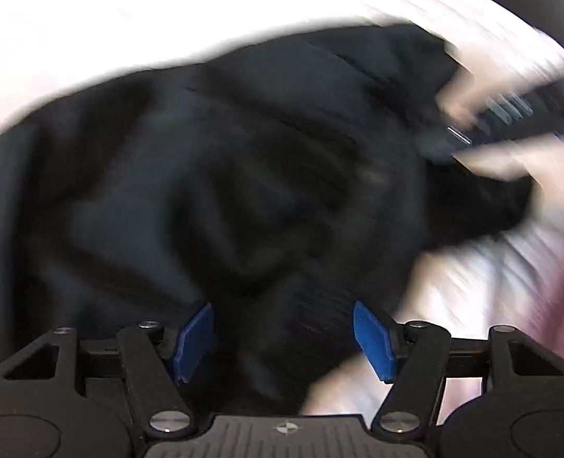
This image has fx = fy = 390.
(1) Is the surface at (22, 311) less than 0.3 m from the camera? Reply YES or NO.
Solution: YES
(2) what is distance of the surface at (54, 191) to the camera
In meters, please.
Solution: Around 0.201 m
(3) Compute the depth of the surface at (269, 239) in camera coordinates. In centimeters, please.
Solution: Around 21.7 cm
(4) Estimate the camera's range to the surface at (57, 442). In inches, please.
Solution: Around 2.0 in
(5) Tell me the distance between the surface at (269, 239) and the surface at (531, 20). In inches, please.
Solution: Around 76.0 in
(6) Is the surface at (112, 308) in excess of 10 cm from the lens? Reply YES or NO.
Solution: YES
